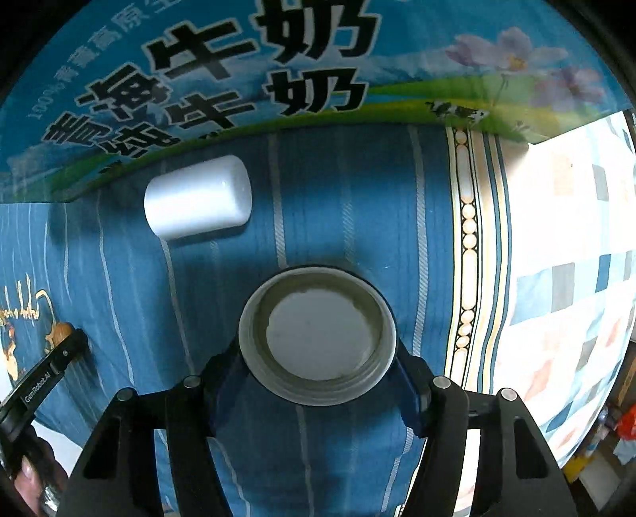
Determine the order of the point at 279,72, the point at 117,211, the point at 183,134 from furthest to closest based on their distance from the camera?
the point at 117,211, the point at 183,134, the point at 279,72

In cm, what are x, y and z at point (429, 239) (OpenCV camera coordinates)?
(4.9, -1.3, 9.8)

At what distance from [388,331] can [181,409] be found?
0.08 meters

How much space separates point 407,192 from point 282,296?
67 mm

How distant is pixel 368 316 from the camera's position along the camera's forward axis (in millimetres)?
92

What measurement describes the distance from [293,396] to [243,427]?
68 mm

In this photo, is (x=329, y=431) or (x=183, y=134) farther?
(x=329, y=431)

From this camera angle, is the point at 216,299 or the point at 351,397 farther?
the point at 216,299

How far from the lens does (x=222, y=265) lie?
0.11m

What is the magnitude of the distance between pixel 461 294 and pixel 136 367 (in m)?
0.20

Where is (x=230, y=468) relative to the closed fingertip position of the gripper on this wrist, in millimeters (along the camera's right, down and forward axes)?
(-68, 120, 7)

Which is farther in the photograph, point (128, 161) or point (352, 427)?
point (352, 427)

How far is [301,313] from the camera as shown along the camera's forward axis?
93 mm

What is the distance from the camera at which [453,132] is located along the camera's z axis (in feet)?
0.29

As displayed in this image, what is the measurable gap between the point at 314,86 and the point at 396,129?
46 millimetres

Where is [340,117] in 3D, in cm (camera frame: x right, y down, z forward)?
(1.0, -6.2, 8.6)

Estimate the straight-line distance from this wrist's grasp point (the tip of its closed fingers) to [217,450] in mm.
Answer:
121

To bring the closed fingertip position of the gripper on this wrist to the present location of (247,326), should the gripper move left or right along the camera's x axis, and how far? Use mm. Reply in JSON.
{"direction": "left", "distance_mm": 28}

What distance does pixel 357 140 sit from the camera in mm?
93

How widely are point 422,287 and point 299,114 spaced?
8.9 centimetres

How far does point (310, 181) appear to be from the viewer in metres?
0.10

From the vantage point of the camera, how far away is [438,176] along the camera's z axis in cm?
9.3

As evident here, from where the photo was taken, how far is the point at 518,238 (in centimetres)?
9.2

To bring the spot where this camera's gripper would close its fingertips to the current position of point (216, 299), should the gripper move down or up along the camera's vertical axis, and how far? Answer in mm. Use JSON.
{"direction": "up", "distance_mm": 22}

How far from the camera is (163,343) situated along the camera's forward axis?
0.395 feet

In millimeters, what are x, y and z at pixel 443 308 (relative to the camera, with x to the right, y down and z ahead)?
(59, 18, 102)

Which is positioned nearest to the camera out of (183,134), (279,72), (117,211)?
(279,72)
